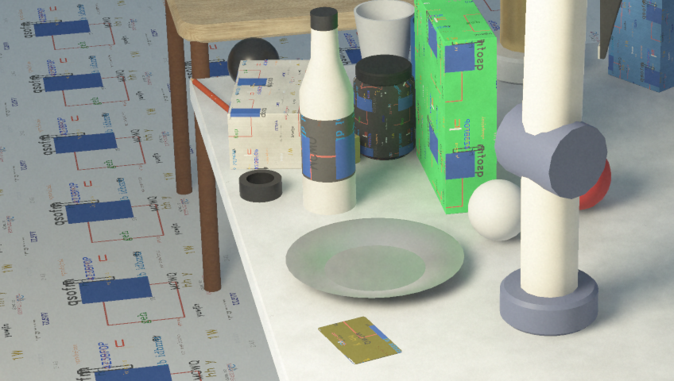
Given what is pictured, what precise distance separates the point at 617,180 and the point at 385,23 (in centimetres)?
41.2

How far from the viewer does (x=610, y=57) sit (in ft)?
9.820

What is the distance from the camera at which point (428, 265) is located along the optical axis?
2522mm

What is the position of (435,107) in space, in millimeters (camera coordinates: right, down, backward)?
(109, -93, -2648)

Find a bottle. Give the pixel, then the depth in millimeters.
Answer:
[327, 122], 2606 millimeters

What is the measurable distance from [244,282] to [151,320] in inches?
7.43

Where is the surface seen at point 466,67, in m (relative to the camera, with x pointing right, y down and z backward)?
(0.141, -0.134, -2.575)

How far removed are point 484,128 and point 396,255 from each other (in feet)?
0.588

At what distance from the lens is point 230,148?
9.058 ft

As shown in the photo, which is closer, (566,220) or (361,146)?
(566,220)

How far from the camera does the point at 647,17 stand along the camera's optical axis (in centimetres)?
292.2

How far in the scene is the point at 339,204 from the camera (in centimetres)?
265.1

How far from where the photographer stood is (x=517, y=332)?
2393 millimetres

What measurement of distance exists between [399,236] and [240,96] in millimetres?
322

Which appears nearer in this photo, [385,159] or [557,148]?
[557,148]

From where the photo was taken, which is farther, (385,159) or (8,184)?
(8,184)

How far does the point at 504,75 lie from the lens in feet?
9.781

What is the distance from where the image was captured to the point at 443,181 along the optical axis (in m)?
2.643
